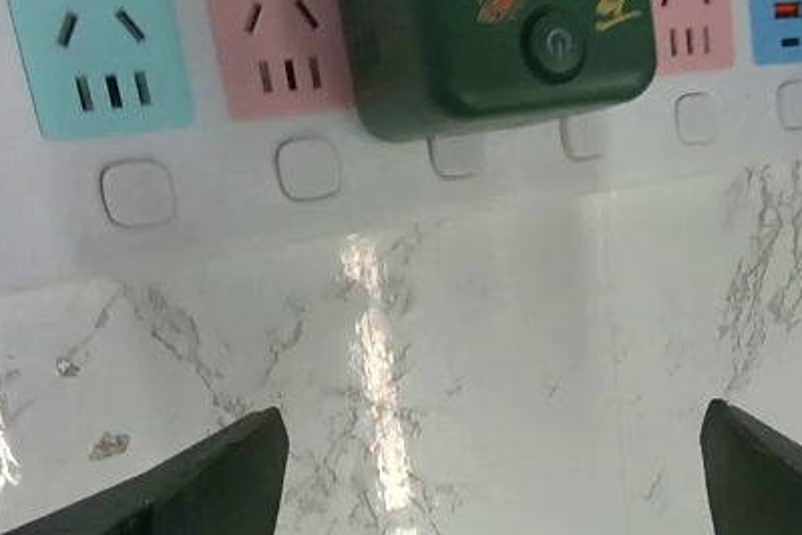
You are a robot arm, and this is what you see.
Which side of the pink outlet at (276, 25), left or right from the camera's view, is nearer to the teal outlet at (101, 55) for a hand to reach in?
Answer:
Left.
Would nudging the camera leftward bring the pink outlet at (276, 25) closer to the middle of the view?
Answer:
Yes.
